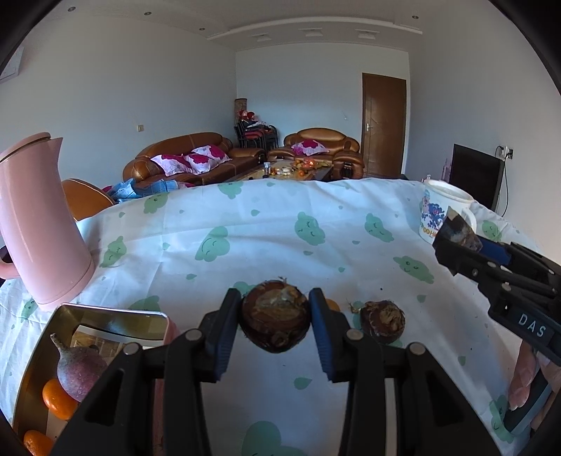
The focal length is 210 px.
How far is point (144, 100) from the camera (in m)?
1.96
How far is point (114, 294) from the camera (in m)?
0.20
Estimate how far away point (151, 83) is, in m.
1.96
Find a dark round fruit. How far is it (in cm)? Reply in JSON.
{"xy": [275, 319], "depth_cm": 9.6}
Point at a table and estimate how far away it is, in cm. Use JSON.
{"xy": [267, 242], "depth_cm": 29.6}
